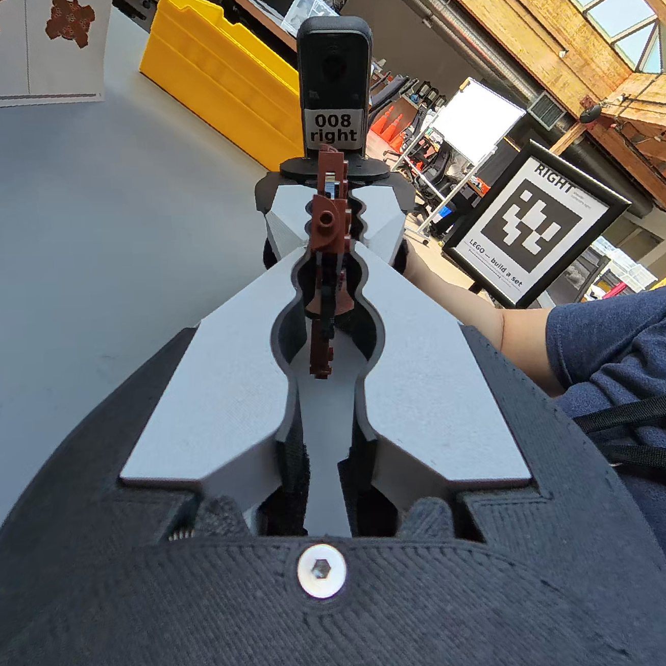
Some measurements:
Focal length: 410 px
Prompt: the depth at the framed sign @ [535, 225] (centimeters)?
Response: About 86.9 centimeters

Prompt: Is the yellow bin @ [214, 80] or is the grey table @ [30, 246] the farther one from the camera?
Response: The yellow bin

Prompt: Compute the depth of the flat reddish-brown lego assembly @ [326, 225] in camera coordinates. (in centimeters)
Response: About 11.7 centimeters

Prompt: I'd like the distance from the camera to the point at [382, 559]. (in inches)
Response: About 2.2 inches

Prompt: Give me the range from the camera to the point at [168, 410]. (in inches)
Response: About 3.1 inches

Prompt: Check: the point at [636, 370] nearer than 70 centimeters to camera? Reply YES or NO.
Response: YES

